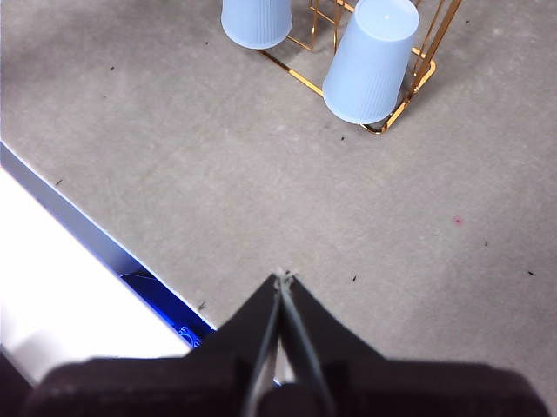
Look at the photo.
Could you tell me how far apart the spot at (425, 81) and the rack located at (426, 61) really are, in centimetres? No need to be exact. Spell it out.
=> seven centimetres
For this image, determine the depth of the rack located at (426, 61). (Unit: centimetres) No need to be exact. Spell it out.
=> forty-one centimetres
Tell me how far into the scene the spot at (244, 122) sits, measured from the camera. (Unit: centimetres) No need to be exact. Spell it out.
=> forty-seven centimetres
